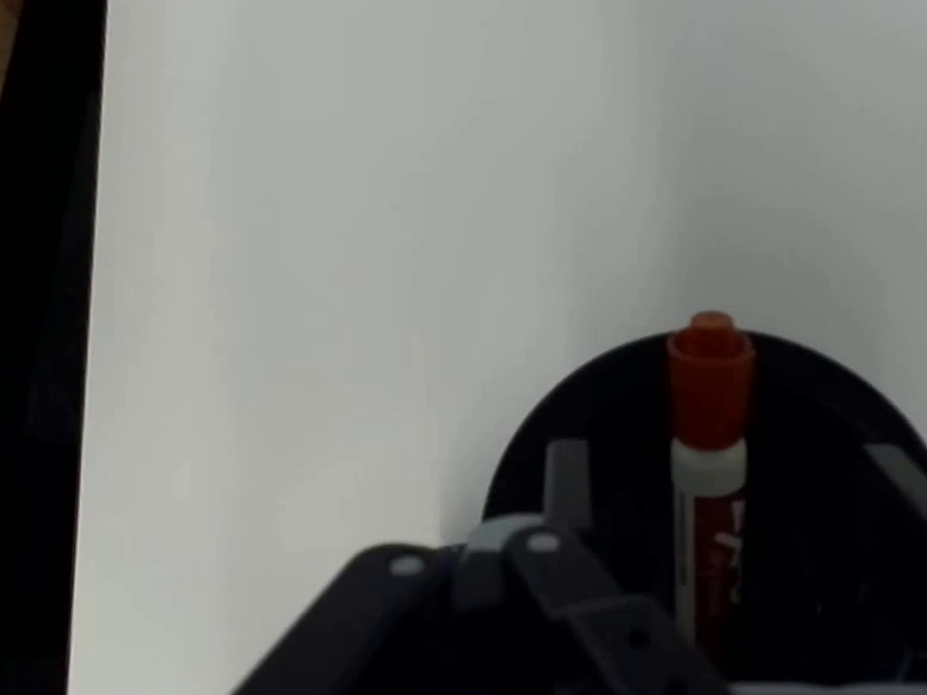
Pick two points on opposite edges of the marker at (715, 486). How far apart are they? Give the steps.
True size ≈ 1.4 cm
Edges: (674, 488), (744, 486)
Apparent size = √((744 - 674)² + (488 - 486)²) = 70 px
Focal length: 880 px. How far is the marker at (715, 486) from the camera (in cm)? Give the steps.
Depth = focal length × true size / apparent size = 880 × 1.4 / 70 = 17.6 cm
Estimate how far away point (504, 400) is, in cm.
29.6
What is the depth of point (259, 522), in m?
0.287
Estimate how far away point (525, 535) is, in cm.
12.5
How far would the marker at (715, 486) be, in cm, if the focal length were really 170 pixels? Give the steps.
Depth = focal length × true size / apparent size = 170 × 1.4 / 70 = 3.4 cm
